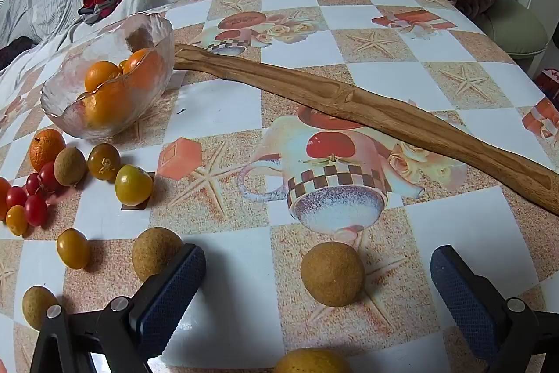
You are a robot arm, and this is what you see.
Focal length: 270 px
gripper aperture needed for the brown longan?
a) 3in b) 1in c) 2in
b
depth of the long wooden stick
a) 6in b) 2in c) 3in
a
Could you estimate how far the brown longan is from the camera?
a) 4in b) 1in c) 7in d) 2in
a
